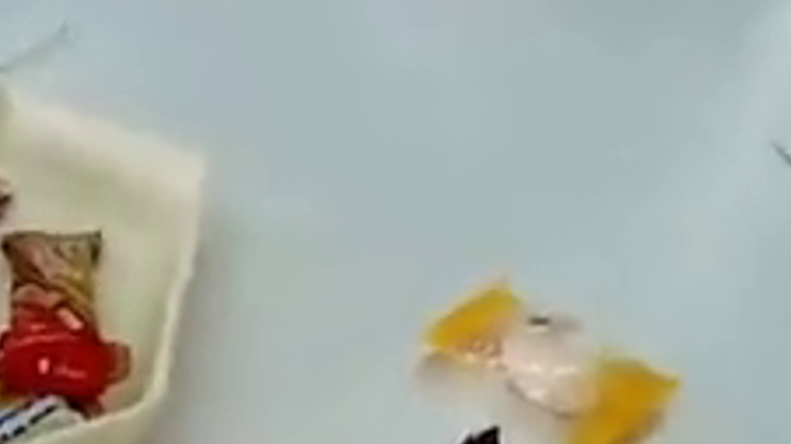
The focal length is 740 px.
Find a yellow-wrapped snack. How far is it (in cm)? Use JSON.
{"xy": [607, 396], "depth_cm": 19.0}
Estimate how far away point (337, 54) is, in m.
0.366
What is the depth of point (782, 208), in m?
0.303
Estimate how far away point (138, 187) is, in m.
0.232
